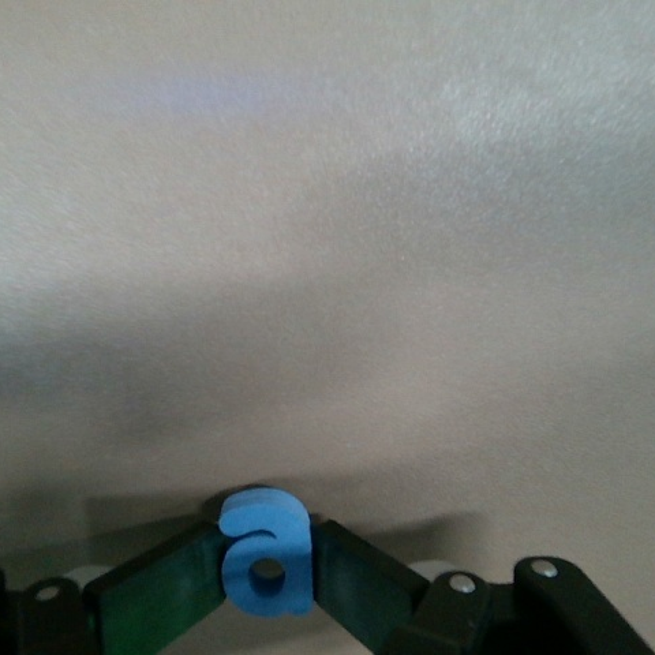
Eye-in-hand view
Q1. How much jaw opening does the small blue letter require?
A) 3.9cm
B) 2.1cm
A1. B

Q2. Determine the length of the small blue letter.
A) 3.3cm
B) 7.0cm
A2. A

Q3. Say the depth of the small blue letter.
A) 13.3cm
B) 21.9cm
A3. A

